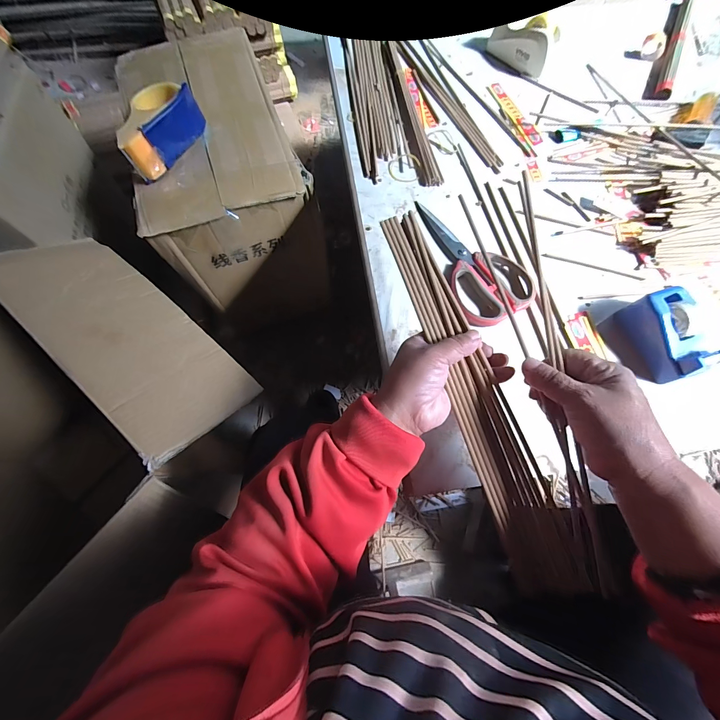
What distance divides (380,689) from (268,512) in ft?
0.454

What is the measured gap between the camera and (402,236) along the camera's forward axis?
1.049 ft

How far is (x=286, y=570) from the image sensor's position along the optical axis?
9.74 inches

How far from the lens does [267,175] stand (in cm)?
52.4

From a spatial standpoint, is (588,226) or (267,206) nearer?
(588,226)

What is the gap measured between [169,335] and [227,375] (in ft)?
0.319

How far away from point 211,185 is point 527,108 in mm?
517

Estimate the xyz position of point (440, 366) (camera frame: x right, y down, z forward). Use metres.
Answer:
(0.067, 0.006, 0.278)

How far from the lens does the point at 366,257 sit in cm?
44.3

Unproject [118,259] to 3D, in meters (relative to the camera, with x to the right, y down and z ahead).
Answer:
(-0.373, -0.155, 0.515)

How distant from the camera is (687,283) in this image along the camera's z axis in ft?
1.424

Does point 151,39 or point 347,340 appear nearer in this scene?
point 347,340

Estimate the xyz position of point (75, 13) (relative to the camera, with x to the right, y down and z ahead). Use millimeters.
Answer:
(-946, -1154, 1110)

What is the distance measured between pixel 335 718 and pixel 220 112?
2.472 ft

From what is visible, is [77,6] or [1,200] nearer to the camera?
[1,200]

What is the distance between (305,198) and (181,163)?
0.202 m

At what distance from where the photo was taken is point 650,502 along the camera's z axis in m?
0.223

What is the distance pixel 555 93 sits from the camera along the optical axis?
21.62 inches

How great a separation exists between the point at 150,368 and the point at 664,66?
0.921 m

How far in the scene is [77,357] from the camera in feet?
1.300

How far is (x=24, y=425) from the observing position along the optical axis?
712 millimetres

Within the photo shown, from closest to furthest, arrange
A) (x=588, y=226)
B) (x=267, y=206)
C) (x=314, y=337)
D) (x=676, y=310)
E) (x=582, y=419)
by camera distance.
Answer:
(x=582, y=419)
(x=676, y=310)
(x=588, y=226)
(x=267, y=206)
(x=314, y=337)

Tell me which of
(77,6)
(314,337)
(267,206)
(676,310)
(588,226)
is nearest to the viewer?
(676,310)
